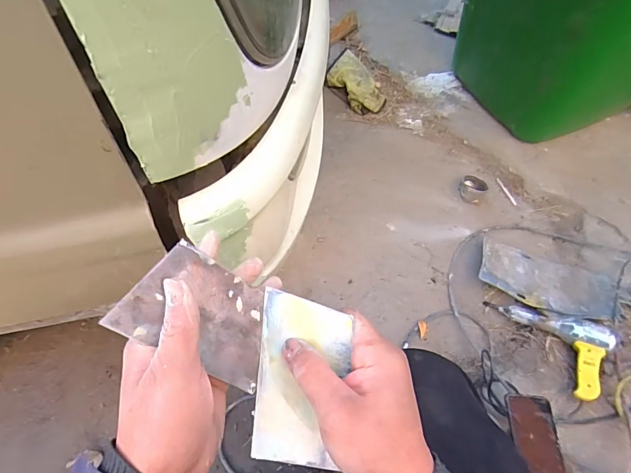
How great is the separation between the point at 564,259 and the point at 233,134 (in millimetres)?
937

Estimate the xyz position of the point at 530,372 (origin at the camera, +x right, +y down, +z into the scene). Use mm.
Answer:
(436, 276, 829)

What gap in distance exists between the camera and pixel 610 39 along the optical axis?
921 mm

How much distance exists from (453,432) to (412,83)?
1.12m

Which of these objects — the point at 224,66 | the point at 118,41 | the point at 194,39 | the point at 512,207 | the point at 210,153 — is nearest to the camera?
the point at 118,41

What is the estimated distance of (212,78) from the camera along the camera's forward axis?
29.2 cm

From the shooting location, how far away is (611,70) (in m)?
1.03

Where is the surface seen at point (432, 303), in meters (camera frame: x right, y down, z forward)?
(0.269, 0.156, 0.932)

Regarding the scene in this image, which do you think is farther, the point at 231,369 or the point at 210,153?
the point at 210,153

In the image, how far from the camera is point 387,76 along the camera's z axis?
1.32 metres

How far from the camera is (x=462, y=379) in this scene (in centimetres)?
53.8

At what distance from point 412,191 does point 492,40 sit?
45.8cm

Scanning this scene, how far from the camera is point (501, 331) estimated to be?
0.90m

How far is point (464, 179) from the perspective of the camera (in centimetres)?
108.3

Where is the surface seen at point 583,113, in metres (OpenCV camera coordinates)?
(0.742, -0.342, 1.138)

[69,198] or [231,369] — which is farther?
[69,198]

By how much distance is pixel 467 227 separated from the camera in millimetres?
1044

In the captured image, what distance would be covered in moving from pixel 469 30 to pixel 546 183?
48.4 centimetres

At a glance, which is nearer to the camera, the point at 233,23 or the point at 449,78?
the point at 233,23

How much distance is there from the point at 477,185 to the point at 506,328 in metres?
0.38

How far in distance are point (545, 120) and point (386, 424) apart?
1.09 meters

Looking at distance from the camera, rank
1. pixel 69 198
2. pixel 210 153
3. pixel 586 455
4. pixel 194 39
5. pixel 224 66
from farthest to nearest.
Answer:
pixel 69 198
pixel 586 455
pixel 210 153
pixel 224 66
pixel 194 39

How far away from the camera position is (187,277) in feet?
0.93
